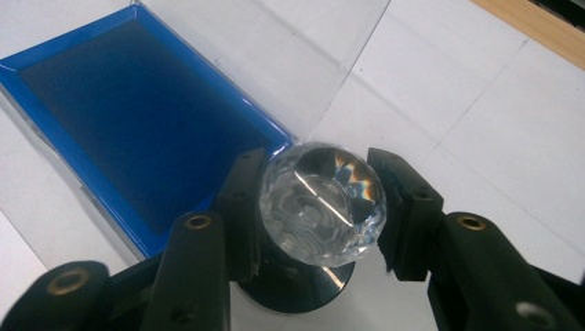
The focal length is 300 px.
Roughly how far is pixel [33, 105] from pixel [520, 193] in the actual scene? Tell me briefly. -> Approximately 0.259 m.
What's the distance to pixel [33, 105] from the camera position? Tell me briefly. -> Roughly 0.141 m from the viewpoint.
Pixel [520, 193] — depth? Answer in a sentence. -> That's 0.170 m.
For the log: distance between pixel [304, 90] and pixel [449, 17]? Tell me briefly. -> Looks like 0.151 m.
Tell me the distance between the camera and pixel [127, 217]. Tell me briefly. -> Roughly 0.122 m from the viewpoint.
What's the camera's distance to pixel [304, 90]? Tell me briefly. -> Estimated at 0.185 m.
Which is closer to where the photo was taken from, pixel [399, 55] or pixel [363, 145]? Answer in a sentence. -> Pixel [363, 145] is the nearer one.
